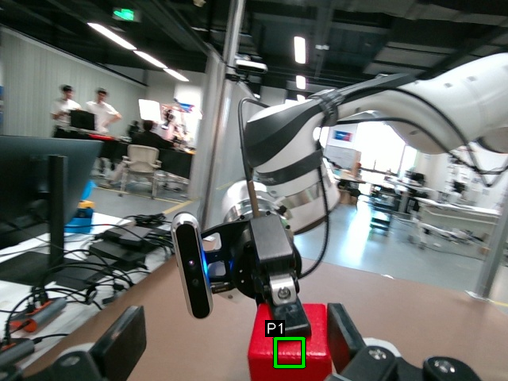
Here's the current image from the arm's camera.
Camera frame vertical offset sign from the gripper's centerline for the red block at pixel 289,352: down
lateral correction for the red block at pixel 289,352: right
